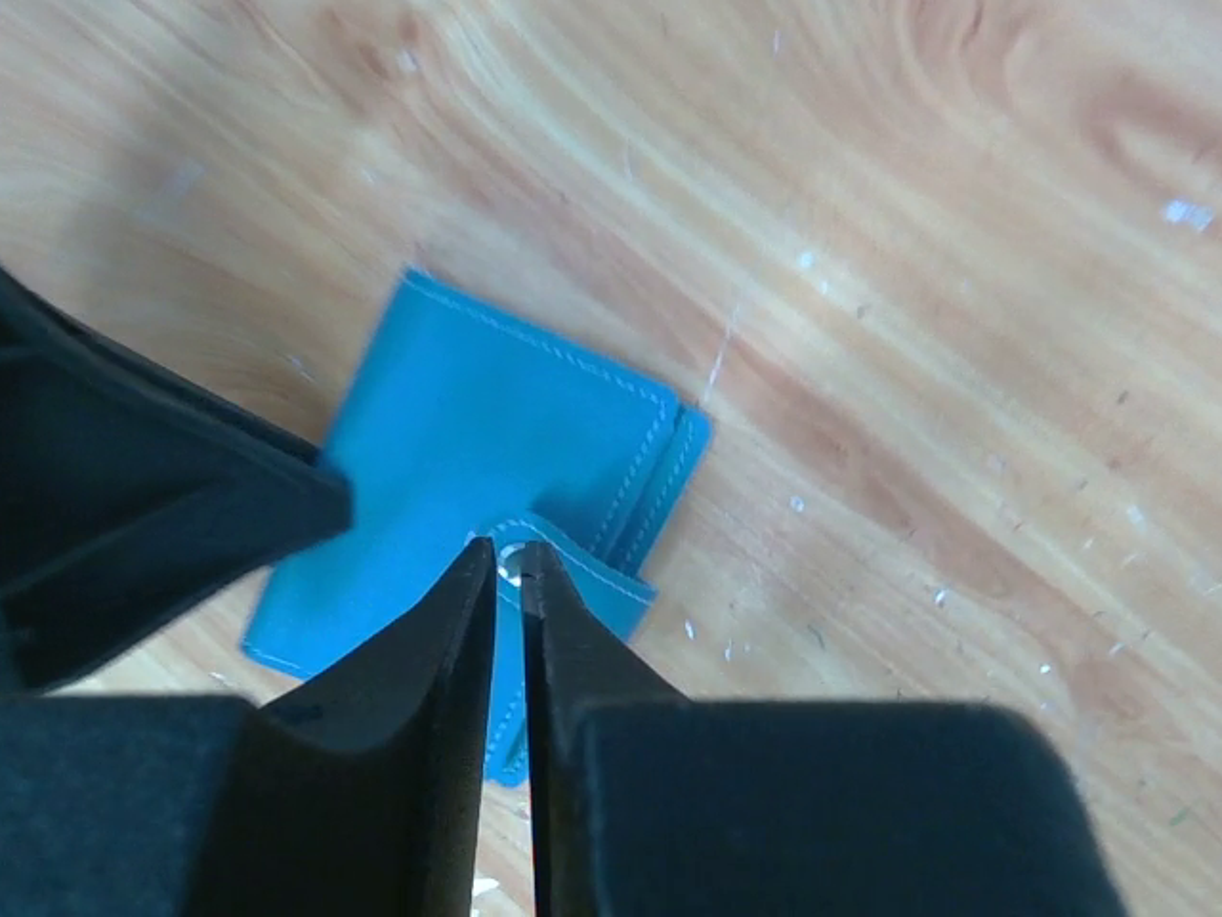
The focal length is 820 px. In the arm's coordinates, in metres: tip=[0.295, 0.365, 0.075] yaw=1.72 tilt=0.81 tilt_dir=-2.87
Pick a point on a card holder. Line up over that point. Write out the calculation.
Card holder: pixel (503, 438)
Where the gripper would land: (542, 526)
Error right in the image ≈ -0.009 m
Error up in the image ≈ 0.021 m
Image right, in the arm's axes = (cos(yaw), sin(yaw)) = (cos(1.72), sin(1.72)) = (-0.149, 0.989)
Image up, in the arm's axes = (-sin(yaw), cos(yaw)) = (-0.989, -0.149)
Move = error right × image right + error up × image up = -0.009 × (-0.149, 0.989) + 0.021 × (-0.989, -0.149) = (-0.019, -0.012) m
New position = tip + move = (0.295, 0.365) + (-0.019, -0.012) = (0.276, 0.353) m
Distance to move = √((-0.019)² + (-0.012)²) = 0.022 m
Lined up before moving (within 0.02 m)? 0.022 ≥ 0.02, so no
